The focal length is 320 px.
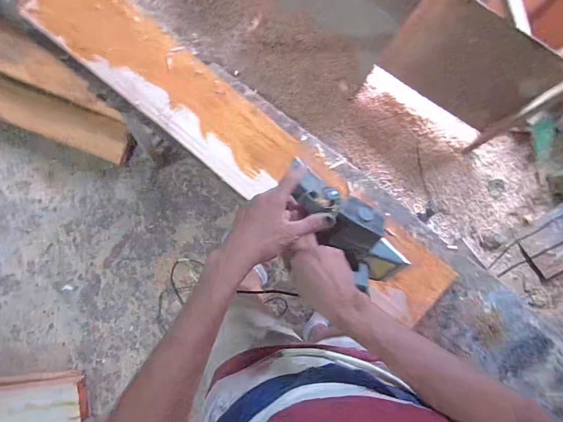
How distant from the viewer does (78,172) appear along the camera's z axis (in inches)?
54.65

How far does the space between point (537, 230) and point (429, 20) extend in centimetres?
96.6

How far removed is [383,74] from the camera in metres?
1.30

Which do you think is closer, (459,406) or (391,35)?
(459,406)

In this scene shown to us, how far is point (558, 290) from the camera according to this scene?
139.6cm

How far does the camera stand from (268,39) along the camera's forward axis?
127.8 centimetres

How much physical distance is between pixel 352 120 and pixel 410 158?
29.4 cm

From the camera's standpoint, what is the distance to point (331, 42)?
3.800 feet

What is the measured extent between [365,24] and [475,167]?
0.75 m

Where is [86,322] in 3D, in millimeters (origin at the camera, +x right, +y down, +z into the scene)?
(-819, 467, 1361)

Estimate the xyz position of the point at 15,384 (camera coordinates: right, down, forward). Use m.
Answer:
(-1.108, 0.722, 1.352)

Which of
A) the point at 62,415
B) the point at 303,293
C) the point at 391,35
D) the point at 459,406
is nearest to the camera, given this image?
the point at 459,406

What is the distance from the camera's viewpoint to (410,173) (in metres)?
1.37

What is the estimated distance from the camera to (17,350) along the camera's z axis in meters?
1.35

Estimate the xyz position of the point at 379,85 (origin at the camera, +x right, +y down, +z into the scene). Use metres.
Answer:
(0.401, -0.517, 1.317)

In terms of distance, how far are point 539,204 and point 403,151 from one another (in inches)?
25.02

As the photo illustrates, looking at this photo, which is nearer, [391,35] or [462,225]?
[391,35]

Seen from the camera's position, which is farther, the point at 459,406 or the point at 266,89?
the point at 266,89

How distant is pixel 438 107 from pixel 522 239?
2.168ft

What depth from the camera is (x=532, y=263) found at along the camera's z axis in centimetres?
138.3

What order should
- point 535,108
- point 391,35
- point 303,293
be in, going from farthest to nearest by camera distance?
point 391,35 > point 535,108 > point 303,293

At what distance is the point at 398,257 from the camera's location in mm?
551

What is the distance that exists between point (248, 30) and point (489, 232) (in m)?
1.34
